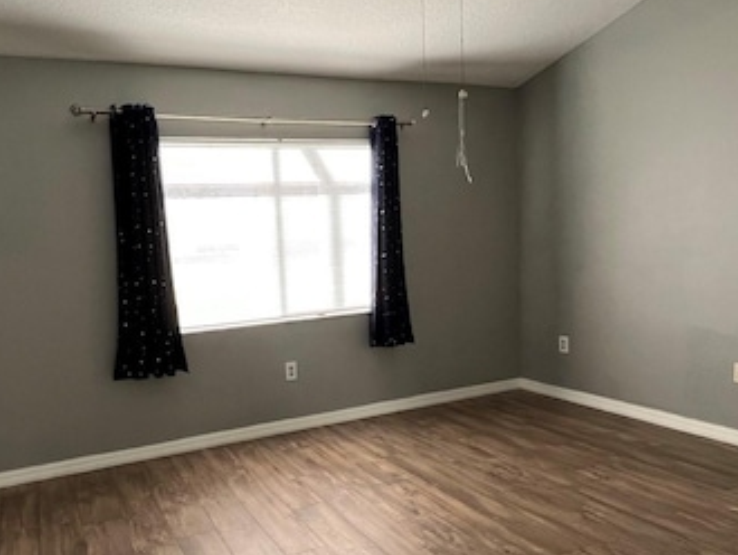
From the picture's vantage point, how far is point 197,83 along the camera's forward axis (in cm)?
312

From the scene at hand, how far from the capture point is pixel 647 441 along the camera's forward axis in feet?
10.8

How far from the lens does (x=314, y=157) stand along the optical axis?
140 inches

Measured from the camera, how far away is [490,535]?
2.22 m

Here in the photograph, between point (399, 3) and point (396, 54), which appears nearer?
point (399, 3)

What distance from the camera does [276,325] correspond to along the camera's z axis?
3.38m

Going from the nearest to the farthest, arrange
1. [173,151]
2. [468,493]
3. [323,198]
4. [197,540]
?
[197,540]
[468,493]
[173,151]
[323,198]

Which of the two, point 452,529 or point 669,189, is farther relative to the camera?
point 669,189

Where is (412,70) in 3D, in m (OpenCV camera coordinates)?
(0.22, -1.31, 3.76)

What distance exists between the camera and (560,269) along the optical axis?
418 centimetres

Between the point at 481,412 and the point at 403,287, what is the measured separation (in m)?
1.01

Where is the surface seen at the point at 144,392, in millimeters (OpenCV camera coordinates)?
(-1313, 669, 2941)

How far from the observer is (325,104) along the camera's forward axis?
11.7ft

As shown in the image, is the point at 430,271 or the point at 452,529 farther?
the point at 430,271

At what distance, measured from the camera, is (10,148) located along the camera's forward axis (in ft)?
8.47

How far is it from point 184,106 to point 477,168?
2.16 meters

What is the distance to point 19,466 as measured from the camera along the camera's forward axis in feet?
8.46

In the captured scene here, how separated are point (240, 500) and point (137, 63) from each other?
93.3 inches

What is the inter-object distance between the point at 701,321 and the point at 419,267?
5.31 feet

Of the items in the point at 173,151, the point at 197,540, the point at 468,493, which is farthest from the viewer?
the point at 173,151

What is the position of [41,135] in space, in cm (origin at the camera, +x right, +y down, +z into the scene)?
(-172, -73, 266)

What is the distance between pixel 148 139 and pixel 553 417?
9.89 ft

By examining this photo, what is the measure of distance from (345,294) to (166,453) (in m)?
1.54
